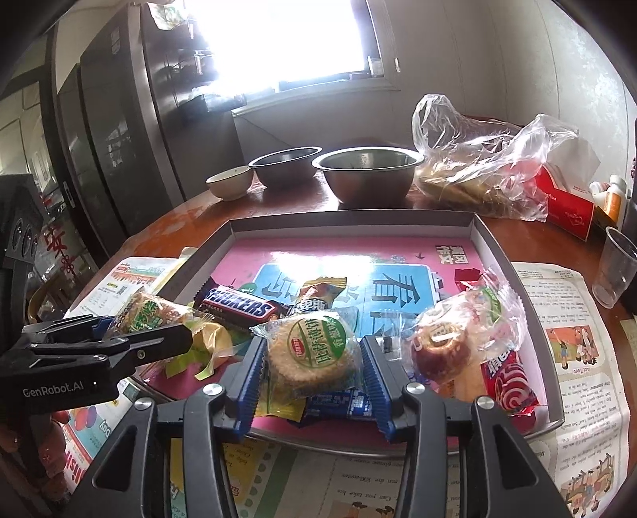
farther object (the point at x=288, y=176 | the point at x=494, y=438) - the point at x=288, y=176
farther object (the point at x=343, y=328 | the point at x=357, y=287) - the point at x=357, y=287
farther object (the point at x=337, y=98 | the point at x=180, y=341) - the point at x=337, y=98
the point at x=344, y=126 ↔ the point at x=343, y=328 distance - 128.5 centimeters
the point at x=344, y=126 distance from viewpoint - 109.0 centimeters
